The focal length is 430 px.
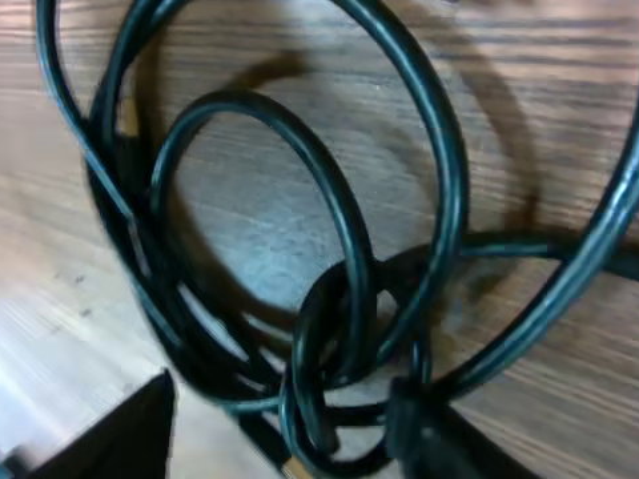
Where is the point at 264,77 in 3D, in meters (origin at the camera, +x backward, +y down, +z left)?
(-0.114, -0.043, 0.015)

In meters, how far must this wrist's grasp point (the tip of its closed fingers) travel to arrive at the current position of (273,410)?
0.038

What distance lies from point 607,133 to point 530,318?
36mm

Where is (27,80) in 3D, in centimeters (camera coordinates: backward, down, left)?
(-17.5, -6.9, 12.6)

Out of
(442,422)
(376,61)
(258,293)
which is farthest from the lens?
(258,293)

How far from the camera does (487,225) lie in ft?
0.318

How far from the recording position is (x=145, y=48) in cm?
13.3

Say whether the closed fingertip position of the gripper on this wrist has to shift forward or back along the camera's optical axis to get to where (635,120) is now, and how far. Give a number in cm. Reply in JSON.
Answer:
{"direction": "back", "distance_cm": 2.6}

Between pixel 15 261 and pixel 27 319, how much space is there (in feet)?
0.141

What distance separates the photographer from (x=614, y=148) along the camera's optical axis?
0.081 meters

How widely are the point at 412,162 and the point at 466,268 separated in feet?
0.090

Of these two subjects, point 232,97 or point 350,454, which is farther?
point 350,454

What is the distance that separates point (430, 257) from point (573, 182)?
0.099ft

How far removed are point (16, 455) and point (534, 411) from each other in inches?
17.98

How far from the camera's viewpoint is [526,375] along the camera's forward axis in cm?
10.3

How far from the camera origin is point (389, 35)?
81 mm

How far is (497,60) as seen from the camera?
8.6 cm

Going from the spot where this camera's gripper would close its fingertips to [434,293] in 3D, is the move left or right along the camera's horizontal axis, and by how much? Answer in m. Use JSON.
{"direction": "right", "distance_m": 0.031}

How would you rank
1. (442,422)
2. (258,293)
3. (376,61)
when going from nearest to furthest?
(442,422) < (376,61) < (258,293)

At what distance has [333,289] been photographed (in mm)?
104

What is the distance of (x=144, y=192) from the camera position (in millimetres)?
144

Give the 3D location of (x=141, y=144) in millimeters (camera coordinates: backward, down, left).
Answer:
(-146, -33, 62)

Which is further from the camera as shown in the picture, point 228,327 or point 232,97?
point 228,327

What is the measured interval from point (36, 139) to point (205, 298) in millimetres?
116

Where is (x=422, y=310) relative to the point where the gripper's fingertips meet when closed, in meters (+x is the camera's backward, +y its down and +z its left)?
(0.000, -0.019, -0.029)

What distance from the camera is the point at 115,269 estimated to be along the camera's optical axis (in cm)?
18.4

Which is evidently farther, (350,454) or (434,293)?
(350,454)
